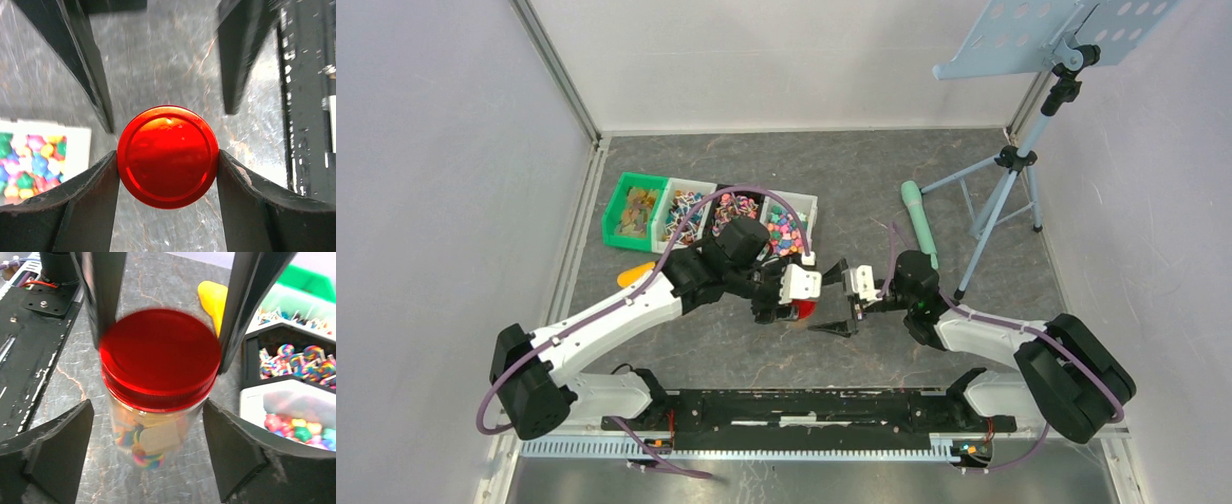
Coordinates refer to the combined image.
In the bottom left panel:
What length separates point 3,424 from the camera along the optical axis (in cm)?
24.2

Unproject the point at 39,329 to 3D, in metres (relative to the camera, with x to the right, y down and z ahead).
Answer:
(-0.196, -0.073, 0.330)

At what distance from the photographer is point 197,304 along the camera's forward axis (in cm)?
48.2

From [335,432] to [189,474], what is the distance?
0.21 m

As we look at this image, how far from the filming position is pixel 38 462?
72 millimetres

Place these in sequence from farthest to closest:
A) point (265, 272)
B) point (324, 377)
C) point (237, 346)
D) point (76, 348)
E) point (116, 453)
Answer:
point (324, 377), point (76, 348), point (116, 453), point (237, 346), point (265, 272)

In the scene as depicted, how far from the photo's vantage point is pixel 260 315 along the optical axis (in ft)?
1.53

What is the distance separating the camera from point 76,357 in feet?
1.06

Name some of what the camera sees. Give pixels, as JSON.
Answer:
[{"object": "clear jar", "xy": [159, 433]}]

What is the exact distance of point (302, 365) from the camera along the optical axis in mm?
392

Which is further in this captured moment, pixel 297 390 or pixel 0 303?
pixel 0 303

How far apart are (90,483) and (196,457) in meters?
0.13

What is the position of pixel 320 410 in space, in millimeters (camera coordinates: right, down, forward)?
(203, 43, 318)

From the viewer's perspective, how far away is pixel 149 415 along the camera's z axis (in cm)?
11.2

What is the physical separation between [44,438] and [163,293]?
0.44 metres

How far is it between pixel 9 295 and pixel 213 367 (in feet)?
1.29

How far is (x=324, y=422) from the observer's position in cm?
33.5

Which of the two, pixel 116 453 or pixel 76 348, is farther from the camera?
pixel 76 348
